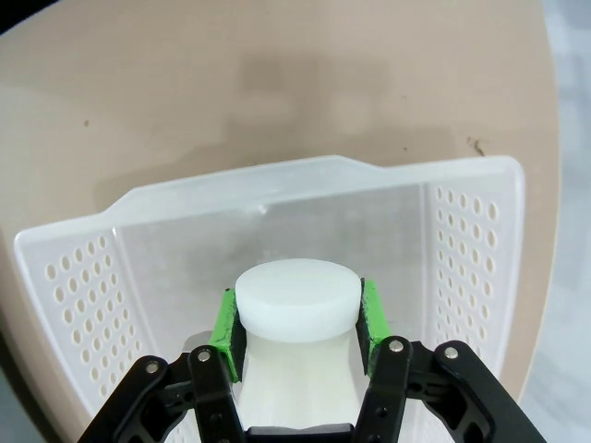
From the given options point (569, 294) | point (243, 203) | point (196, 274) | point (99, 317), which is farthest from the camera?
point (569, 294)

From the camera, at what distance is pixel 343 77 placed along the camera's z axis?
0.168 metres

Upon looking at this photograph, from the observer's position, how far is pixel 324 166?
0.105m

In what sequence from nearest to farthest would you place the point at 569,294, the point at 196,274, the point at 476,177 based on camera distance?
the point at 476,177
the point at 196,274
the point at 569,294

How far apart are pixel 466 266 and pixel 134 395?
0.152 metres

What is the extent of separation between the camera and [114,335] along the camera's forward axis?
171mm

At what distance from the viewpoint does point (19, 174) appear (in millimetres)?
175

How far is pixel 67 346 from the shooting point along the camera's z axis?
13.1 centimetres

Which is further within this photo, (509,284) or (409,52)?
(409,52)

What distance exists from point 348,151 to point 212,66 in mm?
88

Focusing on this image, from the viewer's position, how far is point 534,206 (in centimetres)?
19.0

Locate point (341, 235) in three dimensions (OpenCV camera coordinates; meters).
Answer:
(0.025, 0.004, 0.189)

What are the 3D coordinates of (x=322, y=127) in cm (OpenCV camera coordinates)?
(1.4, -5.5, 17.6)

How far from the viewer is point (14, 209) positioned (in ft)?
0.594

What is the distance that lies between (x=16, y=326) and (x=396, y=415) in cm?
30.1

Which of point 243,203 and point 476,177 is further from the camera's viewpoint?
point 476,177

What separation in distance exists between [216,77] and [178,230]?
0.291ft

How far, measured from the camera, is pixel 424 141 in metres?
0.179

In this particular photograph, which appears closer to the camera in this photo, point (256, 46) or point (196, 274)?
point (256, 46)

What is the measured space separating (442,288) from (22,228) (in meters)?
0.286

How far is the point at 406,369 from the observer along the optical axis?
8.8 cm

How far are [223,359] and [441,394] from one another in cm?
7.3

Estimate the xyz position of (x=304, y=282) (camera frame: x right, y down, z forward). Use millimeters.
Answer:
(3, 22, 136)
